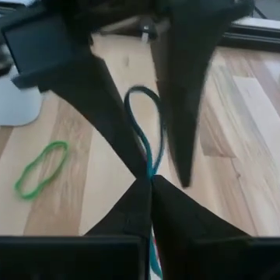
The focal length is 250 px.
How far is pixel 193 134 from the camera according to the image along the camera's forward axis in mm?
113

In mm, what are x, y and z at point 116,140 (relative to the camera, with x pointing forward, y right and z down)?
(111, -10, 0)

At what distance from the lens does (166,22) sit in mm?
94

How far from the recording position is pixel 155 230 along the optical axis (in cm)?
9.0

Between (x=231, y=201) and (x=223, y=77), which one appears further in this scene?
(x=223, y=77)

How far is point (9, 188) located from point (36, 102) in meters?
0.102

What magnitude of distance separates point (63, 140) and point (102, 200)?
0.087 metres

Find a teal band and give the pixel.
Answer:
[148, 158]

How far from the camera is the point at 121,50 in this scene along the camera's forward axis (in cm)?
44.2

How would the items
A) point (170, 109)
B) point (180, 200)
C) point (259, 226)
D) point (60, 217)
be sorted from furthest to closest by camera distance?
point (259, 226)
point (60, 217)
point (170, 109)
point (180, 200)

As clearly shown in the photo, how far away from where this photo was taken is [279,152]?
1.056 ft

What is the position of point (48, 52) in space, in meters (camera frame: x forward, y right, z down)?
(0.093, -0.034, -0.033)

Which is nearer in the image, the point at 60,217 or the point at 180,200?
the point at 180,200

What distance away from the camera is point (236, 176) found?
0.285 m

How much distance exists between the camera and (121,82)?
377 millimetres

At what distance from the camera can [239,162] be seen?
0.301 metres

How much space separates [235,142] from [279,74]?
226 mm

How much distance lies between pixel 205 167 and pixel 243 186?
0.044m
